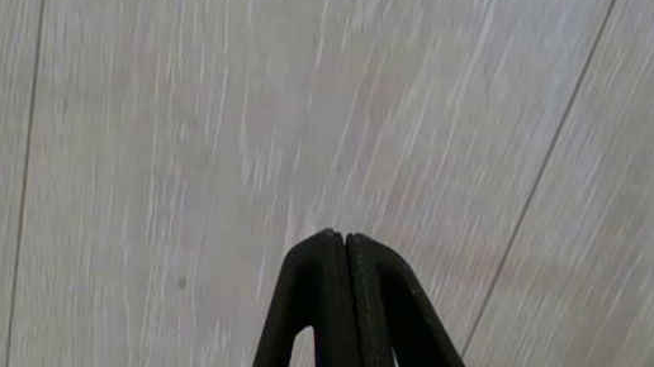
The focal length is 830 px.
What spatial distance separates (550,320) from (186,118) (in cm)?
16.3

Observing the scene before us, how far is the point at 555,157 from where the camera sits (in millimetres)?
304

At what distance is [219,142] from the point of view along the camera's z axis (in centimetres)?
29.8

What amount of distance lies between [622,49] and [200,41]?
14.2cm

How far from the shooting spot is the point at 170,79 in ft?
0.948

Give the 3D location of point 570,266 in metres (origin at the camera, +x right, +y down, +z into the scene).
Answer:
(0.093, 0.032, 0.320)

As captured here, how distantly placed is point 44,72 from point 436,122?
0.452ft

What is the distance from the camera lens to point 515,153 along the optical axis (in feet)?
0.993

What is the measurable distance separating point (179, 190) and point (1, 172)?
0.216 feet

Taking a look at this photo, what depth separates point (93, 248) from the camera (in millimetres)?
312

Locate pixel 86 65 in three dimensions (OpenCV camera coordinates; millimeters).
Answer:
(-83, -40, 286)

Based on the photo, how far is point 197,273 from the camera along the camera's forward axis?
317mm

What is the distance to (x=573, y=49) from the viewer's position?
29.0cm

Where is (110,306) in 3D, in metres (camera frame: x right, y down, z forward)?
(-0.087, 0.049, 0.321)

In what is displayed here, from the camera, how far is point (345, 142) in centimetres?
29.9

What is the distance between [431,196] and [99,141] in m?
0.123

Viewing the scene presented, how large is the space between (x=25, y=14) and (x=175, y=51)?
51mm

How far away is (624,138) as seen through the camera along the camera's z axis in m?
0.302
